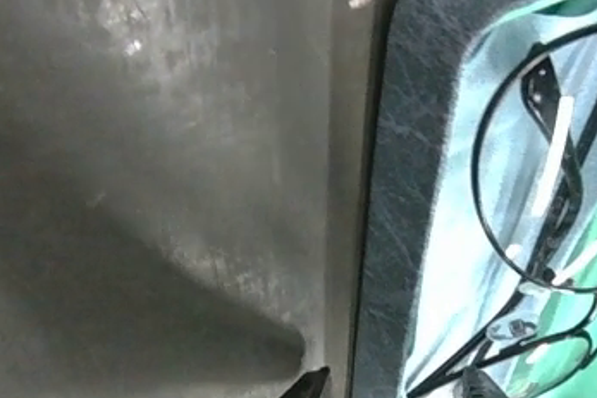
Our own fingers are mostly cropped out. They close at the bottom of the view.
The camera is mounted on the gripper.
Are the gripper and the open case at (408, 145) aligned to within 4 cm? no
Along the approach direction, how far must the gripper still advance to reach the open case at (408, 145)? about 0.7 cm
